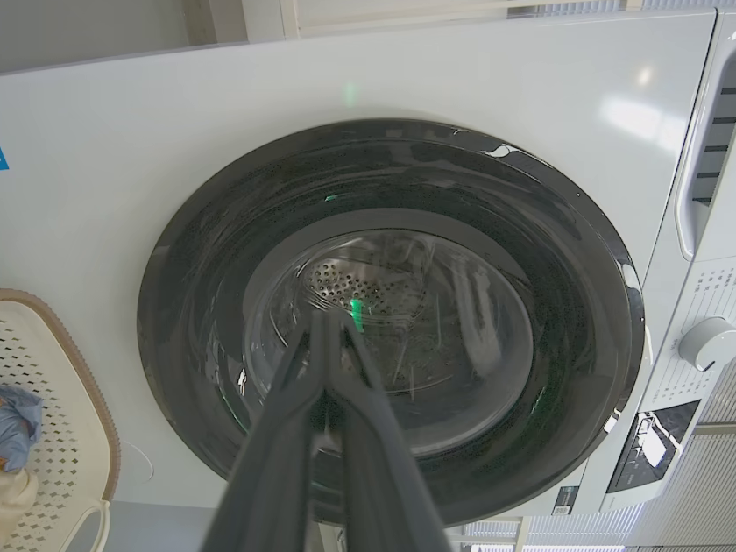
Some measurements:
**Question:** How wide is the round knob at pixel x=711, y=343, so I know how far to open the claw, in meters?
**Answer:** 0.050 meters

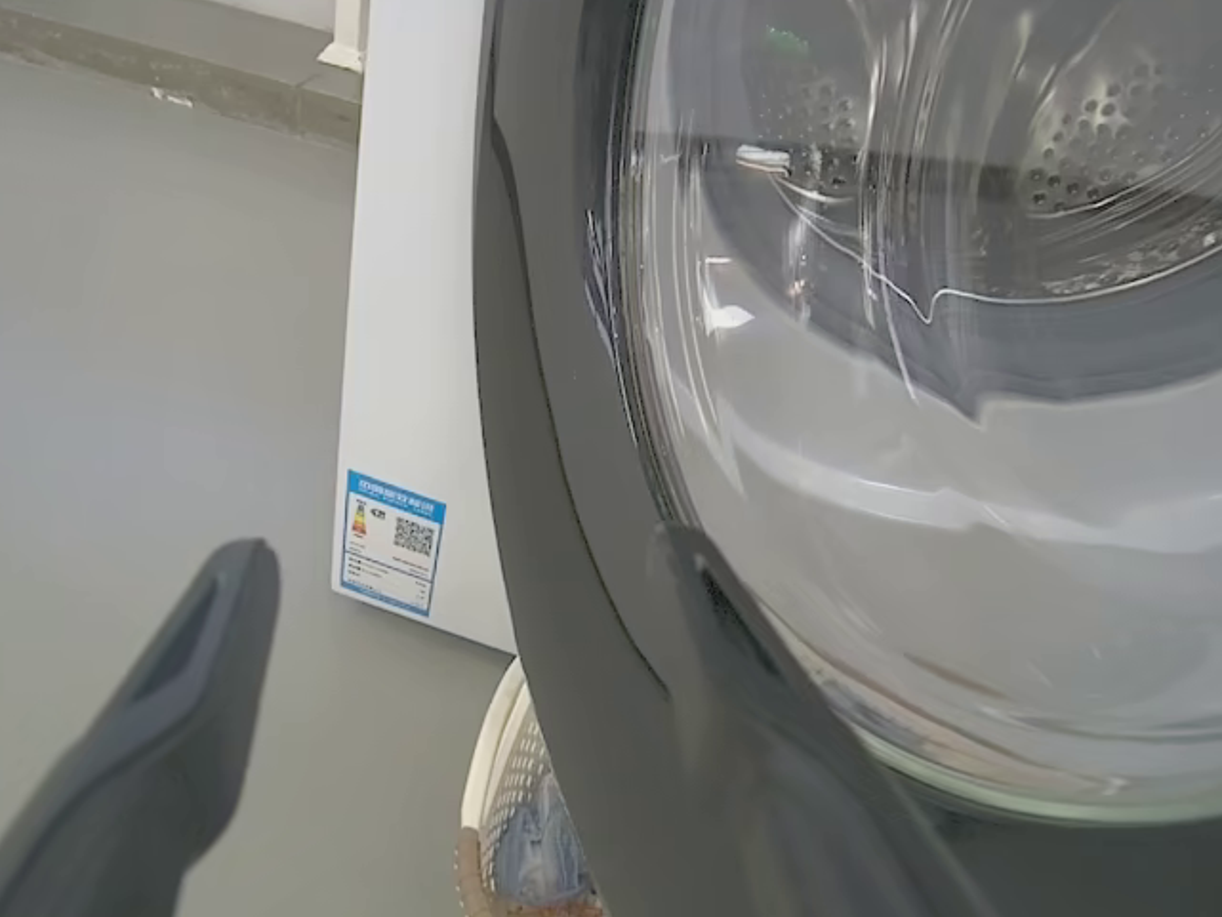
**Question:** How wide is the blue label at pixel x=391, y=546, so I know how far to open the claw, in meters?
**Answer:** 0.063 meters

